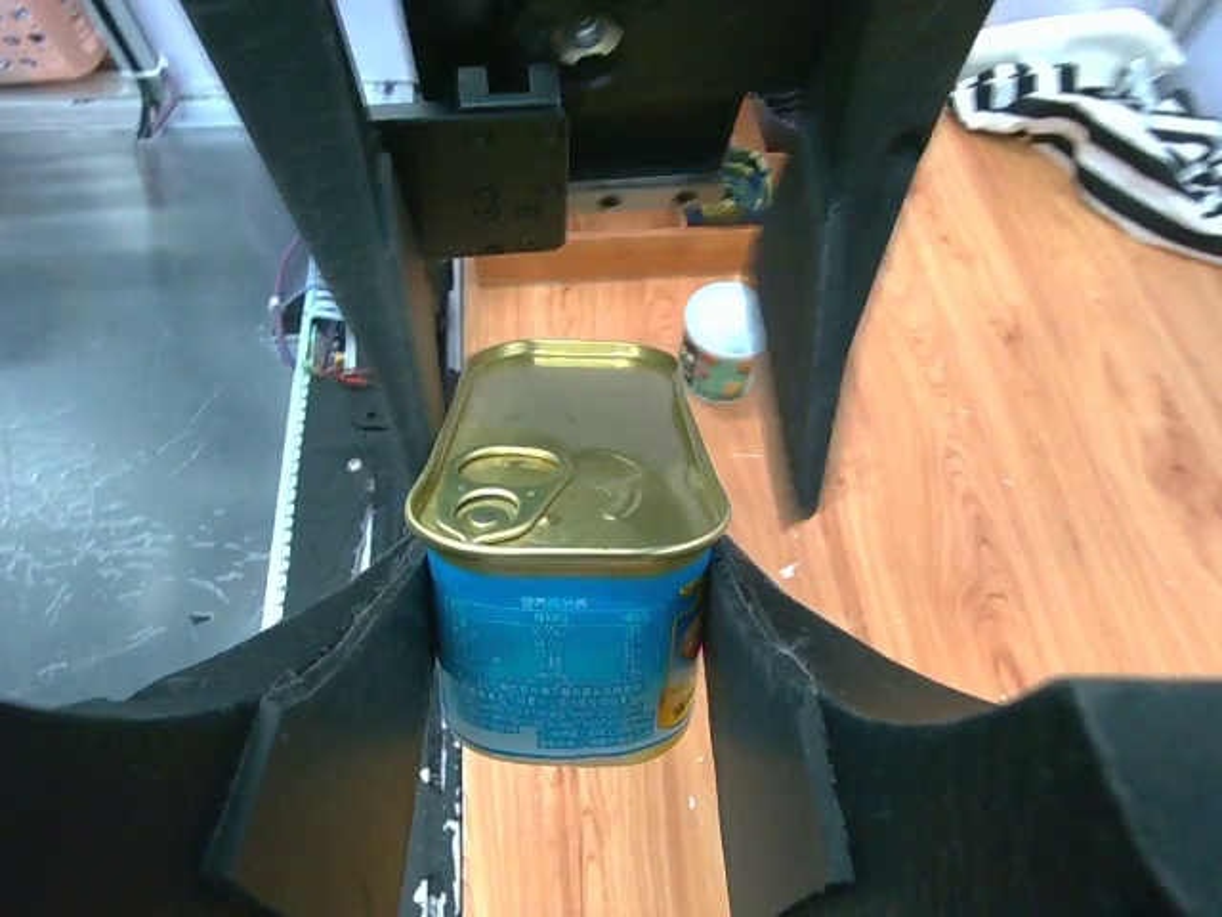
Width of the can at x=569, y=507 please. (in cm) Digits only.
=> 5
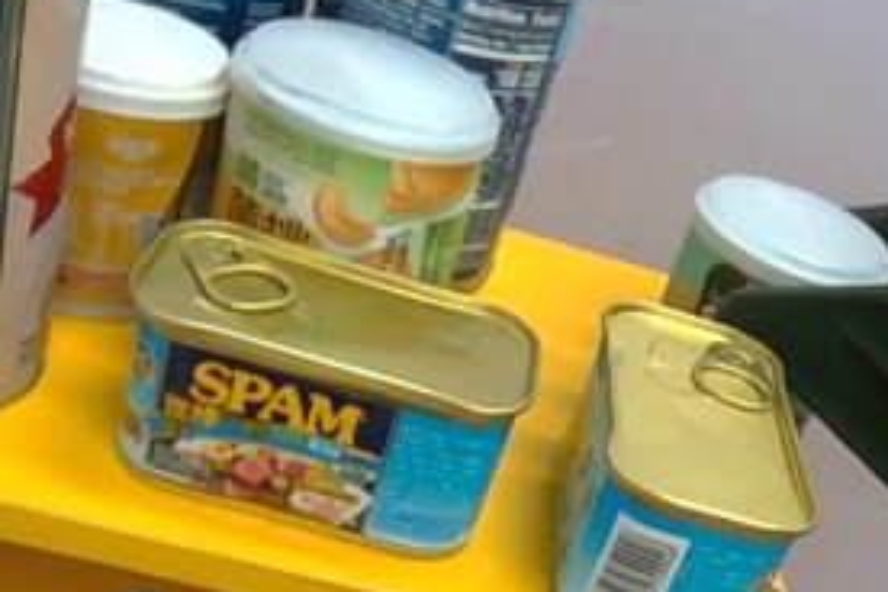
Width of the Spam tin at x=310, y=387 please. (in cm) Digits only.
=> 9
